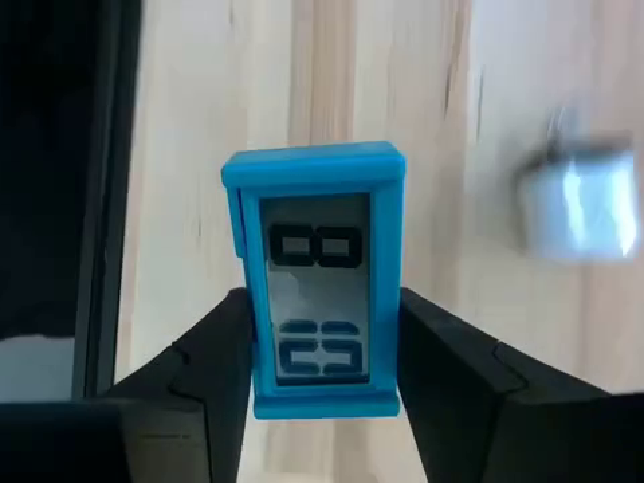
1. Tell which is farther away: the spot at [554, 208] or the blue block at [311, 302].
The spot at [554, 208]
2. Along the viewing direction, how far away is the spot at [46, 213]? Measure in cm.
Around 21.9 cm
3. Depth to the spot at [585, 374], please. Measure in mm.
Around 165 mm
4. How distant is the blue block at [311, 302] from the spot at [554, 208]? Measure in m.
Around 0.093 m
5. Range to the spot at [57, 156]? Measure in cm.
Around 21.7 cm
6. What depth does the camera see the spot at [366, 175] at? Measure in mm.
Around 82 mm
